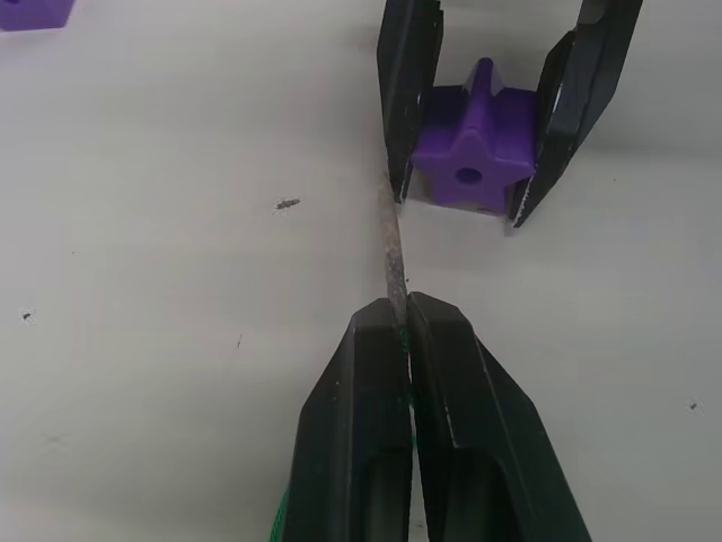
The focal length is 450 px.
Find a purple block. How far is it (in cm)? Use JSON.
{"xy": [475, 147], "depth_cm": 11.0}
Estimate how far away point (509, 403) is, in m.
0.07
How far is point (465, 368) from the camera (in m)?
0.07
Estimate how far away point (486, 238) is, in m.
0.13
